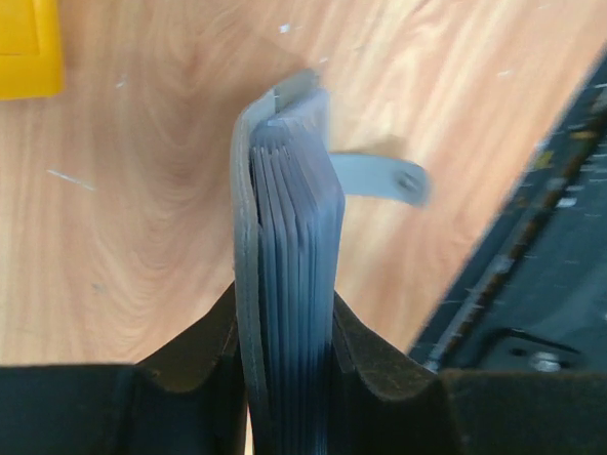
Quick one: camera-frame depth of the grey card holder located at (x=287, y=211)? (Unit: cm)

8.2

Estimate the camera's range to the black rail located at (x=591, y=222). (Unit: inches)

9.7

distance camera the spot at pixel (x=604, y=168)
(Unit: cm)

23.2

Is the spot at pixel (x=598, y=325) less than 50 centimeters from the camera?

yes

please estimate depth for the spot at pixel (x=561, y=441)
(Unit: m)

0.031

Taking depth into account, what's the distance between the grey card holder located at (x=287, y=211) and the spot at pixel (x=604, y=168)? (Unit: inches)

8.7

